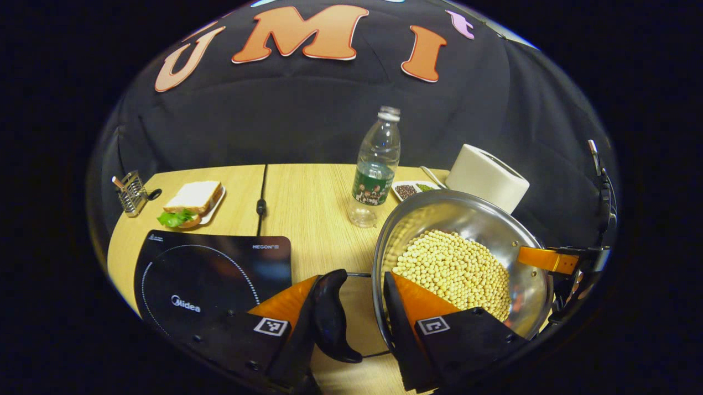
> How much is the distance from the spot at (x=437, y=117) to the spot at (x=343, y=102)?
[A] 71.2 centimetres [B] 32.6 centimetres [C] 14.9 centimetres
[B]
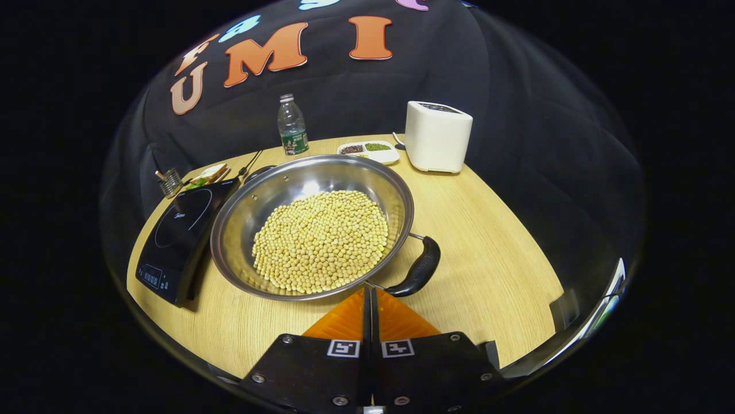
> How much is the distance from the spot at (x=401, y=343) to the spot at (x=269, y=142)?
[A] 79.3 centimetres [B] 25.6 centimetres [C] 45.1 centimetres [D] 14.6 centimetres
[A]
